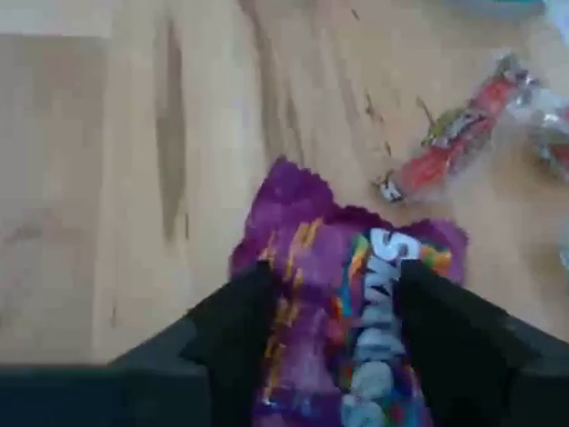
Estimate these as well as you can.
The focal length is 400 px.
- Check if point (399,374) is closer to camera than point (537,298).
A: No
B: Yes
- B
- how far past point (382,370) is point (29,128), depth-wise
A: 0.032 metres
B: 0.064 metres
- A
- In this picture, how far from the camera is point (283,340)?
A: 0.091 metres
B: 0.191 metres
C: 0.043 metres
D: 0.021 metres
- A
- How far away from the viewer does point (155,141) sit?
A: 0.084 metres
B: 0.125 metres
- B
- the depth at point (132,211)?
A: 0.228 metres
B: 0.115 metres
- B
- Point (537,298) to point (283,340), how far?
A: 0.039 metres
B: 0.080 metres
- B
- How much distance lies between point (155,141) and point (399,374), point to point?
A: 0.433 metres
B: 0.095 metres
C: 0.203 metres
- B
